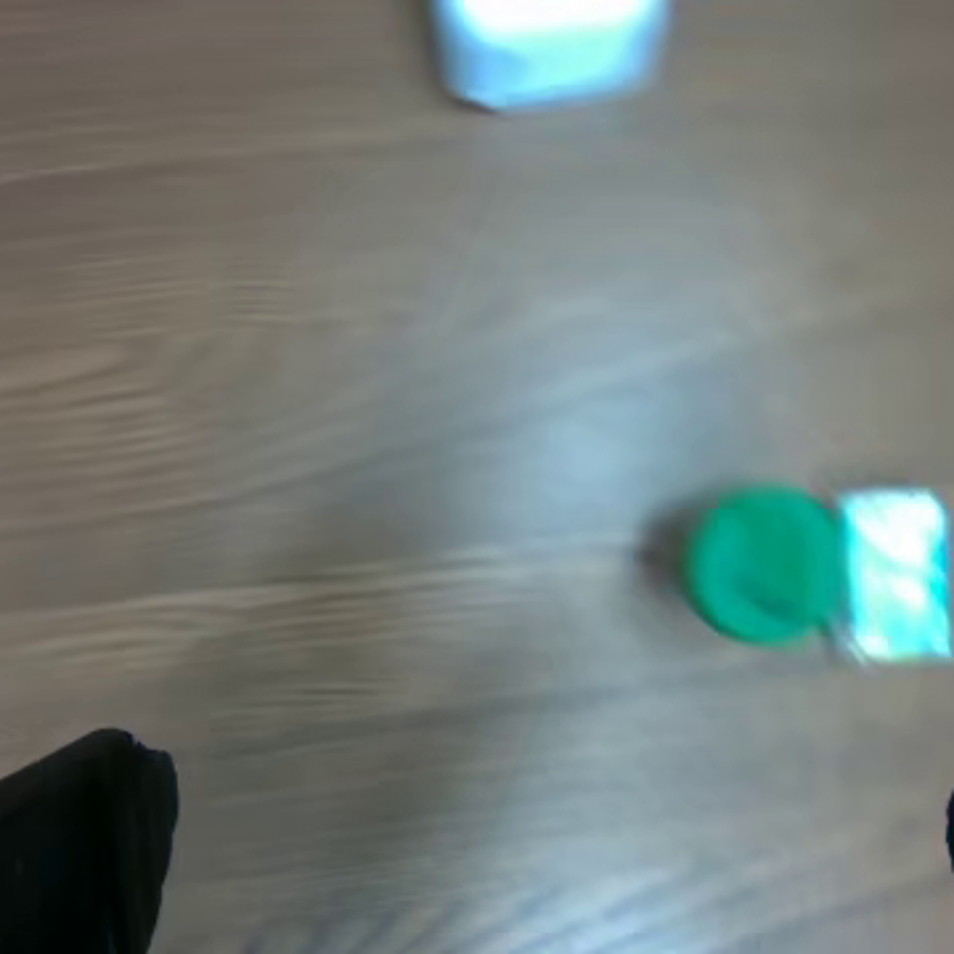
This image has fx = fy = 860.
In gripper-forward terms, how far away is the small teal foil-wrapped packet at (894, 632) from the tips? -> Approximately 26.7 centimeters
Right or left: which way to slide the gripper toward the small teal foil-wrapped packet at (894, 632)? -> Right
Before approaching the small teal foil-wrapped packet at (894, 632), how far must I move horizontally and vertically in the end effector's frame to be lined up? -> 16.4 centimeters right, 17.5 centimeters down
